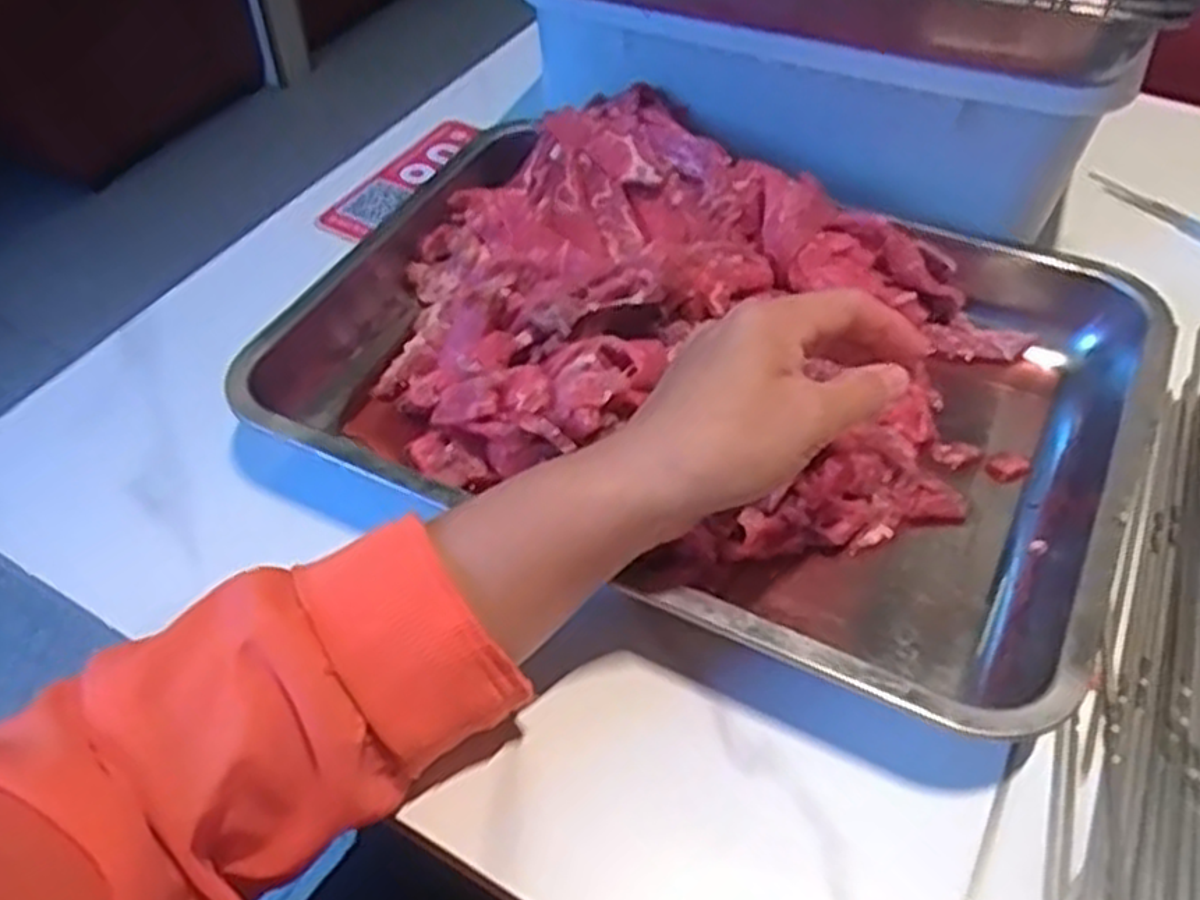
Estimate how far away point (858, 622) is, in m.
0.442
